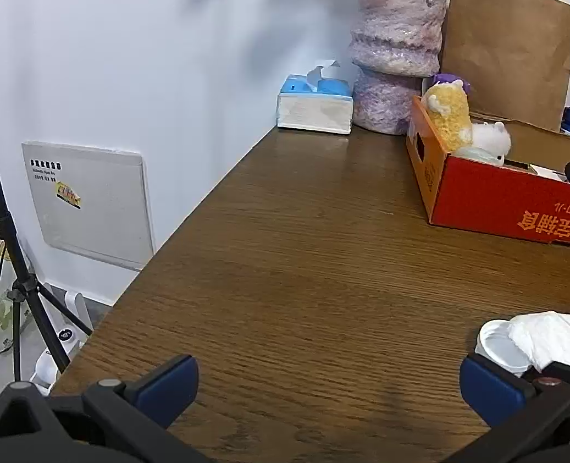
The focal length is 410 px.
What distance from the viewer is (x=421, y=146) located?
1.362ft

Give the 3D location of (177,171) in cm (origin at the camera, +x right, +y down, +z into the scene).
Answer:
(-23.0, -12.7, 84.6)

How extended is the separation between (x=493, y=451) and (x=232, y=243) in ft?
0.898

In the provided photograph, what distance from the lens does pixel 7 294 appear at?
621mm

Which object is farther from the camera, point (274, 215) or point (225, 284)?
point (274, 215)

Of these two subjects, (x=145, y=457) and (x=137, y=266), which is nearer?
(x=145, y=457)

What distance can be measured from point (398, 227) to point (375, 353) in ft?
0.494

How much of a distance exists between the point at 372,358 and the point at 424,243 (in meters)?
0.142

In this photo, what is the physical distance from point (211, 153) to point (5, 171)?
2.360ft

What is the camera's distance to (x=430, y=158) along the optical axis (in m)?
0.372

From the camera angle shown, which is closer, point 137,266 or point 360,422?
point 360,422

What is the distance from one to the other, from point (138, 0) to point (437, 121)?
1.977ft

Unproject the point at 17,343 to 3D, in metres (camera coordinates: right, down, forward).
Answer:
(-0.563, 0.219, 0.695)

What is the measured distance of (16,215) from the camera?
1.084m

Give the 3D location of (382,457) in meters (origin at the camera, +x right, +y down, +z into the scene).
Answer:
(0.045, 0.109, 0.172)

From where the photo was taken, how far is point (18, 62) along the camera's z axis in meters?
0.805

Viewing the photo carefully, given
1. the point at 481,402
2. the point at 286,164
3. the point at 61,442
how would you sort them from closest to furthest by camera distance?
the point at 61,442 → the point at 481,402 → the point at 286,164

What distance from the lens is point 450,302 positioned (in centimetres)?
27.0

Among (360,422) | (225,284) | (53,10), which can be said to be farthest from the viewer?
(53,10)

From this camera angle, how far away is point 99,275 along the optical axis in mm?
1101

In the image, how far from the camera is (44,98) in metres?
0.838

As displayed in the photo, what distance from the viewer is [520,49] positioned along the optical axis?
47.5cm

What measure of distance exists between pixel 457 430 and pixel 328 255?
0.540 feet
